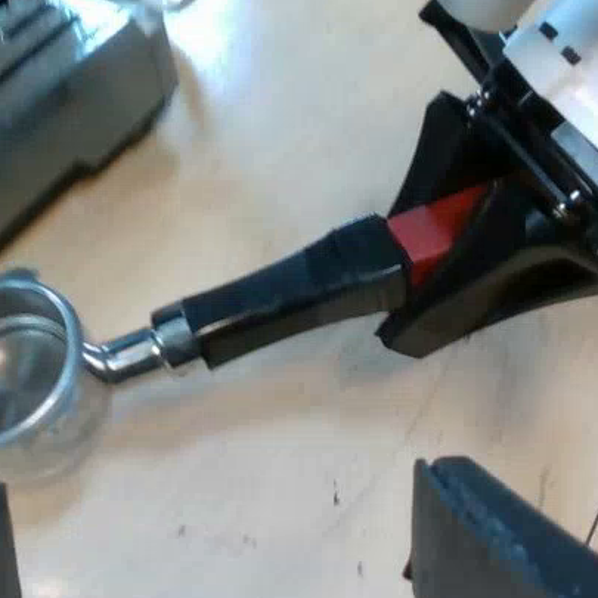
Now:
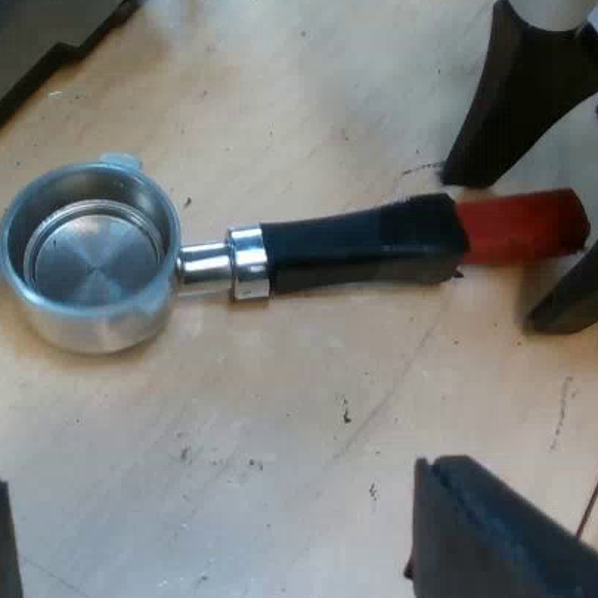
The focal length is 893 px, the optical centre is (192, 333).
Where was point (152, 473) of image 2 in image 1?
[151, 548]
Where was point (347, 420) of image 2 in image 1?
[337, 501]
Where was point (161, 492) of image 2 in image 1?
[159, 566]
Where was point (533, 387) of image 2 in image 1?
[515, 473]
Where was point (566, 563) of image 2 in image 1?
on the gripper
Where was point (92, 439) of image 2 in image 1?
[95, 515]
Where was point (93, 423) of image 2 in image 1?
[97, 500]
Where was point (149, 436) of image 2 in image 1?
[149, 513]
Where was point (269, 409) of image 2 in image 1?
[263, 490]
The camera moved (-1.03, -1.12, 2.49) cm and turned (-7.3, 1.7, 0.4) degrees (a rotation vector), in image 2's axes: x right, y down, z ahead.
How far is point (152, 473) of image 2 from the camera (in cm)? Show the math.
In image 1: (151, 548)
Lens distortion: small
Corrected for the turn = (151, 548) rotated by (7.3, -1.7, -0.4) degrees = (127, 431)
Disparity in y = 431 - 473 = -42 px
Pixels from centre = 431 - 333 = 98 px
Depth = (focal length * move down - pixels from centre * move ahead) / disparity = (893 * (-1.12) - 98 * 2.49) / (-42) = (-1000.16 - 244.02) / (-42) = -1244.18 / (-42) = 29.6 cm
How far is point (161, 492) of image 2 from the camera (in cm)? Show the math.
In image 1: (159, 566)
Lens distortion: small
Corrected for the turn = (159, 566) rotated by (7.3, -1.7, -0.4) degrees = (135, 448)
Disparity in y = 448 - 492 = -44 px
Pixels from centre = 448 - 333 = 115 px
Depth = (focal length * move down - pixels from centre * move ahead) / disparity = (893 * (-1.12) - 115 * 2.49) / (-44) = (-1000.16 - 286.35) / (-44) = -1286.51 / (-44) = 29.2 cm
